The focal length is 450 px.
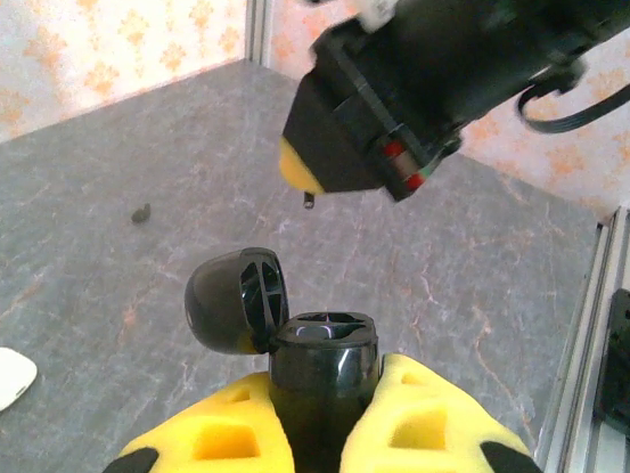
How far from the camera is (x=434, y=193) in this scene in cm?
64.6

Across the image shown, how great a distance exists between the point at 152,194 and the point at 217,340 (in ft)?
1.664

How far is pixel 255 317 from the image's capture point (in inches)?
3.20

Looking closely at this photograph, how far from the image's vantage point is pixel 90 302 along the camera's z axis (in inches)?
16.60

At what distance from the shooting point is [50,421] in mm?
340

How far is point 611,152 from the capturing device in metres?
0.667

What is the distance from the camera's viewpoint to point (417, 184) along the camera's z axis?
171mm

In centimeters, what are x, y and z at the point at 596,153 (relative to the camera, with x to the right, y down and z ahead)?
(43.2, -12.8, 67.9)

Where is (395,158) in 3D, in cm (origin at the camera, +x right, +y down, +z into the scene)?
(3.0, -2.9, 16.6)

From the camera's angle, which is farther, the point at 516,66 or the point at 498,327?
the point at 498,327

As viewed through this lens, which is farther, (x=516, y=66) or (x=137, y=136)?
(x=137, y=136)

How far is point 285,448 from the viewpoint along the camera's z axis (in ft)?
0.214

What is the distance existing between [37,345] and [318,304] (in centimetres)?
25.5

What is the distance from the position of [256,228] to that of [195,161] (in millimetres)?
157

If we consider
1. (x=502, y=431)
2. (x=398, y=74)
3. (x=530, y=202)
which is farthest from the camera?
(x=530, y=202)

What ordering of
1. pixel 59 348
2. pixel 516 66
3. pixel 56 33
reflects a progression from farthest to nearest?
pixel 56 33 > pixel 59 348 > pixel 516 66

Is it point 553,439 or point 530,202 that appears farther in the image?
point 530,202

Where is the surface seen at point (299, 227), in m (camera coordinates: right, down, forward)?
(-0.019, -0.011, 0.545)

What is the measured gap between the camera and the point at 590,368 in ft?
1.495

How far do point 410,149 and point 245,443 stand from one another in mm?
119

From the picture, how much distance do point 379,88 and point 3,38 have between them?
58.4cm

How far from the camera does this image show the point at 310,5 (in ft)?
0.596

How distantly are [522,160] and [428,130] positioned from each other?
0.654m
